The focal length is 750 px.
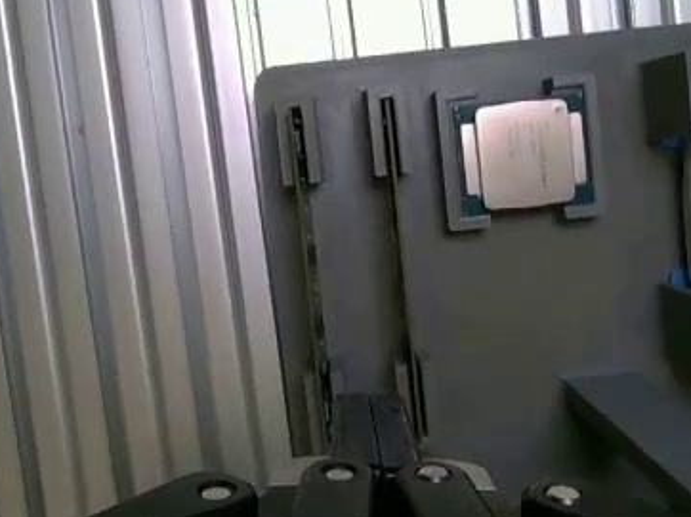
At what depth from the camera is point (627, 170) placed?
31.9 centimetres

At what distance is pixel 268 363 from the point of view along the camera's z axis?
0.328 m

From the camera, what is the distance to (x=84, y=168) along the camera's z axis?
1.048 ft

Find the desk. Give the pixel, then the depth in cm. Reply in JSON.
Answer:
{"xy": [79, 212], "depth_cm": 32.1}

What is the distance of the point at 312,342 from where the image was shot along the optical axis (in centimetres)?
32.4

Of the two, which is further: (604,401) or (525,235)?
(525,235)

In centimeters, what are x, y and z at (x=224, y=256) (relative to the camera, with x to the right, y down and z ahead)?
(-5.3, -0.1, 32.4)

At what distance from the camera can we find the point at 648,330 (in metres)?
0.326

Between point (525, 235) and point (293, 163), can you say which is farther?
point (525, 235)

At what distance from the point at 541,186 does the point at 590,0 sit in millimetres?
86

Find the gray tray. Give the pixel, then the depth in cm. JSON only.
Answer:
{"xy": [537, 329], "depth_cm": 32.5}

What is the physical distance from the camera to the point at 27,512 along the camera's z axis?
1.085 ft

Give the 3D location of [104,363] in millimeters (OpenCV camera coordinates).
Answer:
(-105, 46, 326)

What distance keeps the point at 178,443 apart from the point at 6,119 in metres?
0.160

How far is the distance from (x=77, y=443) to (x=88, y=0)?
193 mm

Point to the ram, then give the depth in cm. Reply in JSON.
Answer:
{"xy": [399, 289], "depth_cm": 32.1}

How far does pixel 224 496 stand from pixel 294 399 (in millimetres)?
228

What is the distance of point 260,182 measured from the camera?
0.321 meters

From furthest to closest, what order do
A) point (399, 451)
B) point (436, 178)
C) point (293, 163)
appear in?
1. point (436, 178)
2. point (293, 163)
3. point (399, 451)

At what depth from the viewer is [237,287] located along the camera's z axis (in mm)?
326
